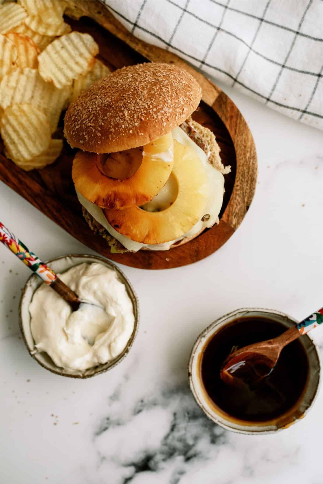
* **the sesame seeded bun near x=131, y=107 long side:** 10 centimetres
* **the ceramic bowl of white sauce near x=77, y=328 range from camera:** 48 centimetres
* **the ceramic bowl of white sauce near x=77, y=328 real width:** 10 centimetres
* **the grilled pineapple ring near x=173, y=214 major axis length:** 7 centimetres
